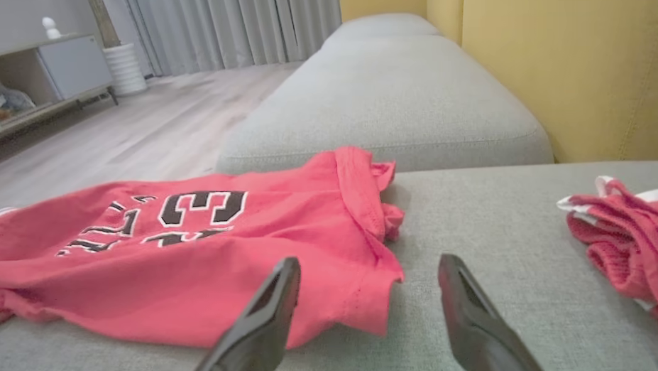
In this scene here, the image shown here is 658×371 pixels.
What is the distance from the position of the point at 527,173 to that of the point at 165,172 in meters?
1.441

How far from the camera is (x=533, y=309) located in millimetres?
168

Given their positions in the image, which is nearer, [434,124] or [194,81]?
[434,124]

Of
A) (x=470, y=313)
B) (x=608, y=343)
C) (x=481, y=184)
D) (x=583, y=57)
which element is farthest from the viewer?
(x=583, y=57)

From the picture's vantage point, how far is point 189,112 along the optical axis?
2.326 meters

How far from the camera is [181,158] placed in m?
1.621

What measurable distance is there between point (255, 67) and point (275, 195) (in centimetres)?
345.9

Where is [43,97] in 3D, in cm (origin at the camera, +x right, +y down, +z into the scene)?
(-174.7, -52.9, 236.8)

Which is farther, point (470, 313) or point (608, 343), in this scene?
point (608, 343)

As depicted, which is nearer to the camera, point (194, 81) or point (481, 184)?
point (481, 184)

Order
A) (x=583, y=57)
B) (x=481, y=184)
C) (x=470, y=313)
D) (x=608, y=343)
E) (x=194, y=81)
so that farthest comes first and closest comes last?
(x=194, y=81) → (x=583, y=57) → (x=481, y=184) → (x=608, y=343) → (x=470, y=313)

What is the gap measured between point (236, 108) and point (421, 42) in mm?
1367

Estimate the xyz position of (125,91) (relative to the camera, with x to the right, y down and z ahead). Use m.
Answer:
(-1.603, -0.728, 3.047)

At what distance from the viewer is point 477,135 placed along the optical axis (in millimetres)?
517

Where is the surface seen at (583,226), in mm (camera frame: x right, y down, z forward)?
(162, 25, 206)

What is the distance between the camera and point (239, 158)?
0.589 m

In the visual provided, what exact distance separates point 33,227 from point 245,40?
3.565 m

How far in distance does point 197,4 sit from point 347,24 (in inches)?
75.16

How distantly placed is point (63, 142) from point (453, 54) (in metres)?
2.159

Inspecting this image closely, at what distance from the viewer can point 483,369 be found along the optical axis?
66mm

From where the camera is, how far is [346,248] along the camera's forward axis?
0.677ft

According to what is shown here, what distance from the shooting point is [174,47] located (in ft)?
11.980

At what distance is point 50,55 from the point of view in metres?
2.332
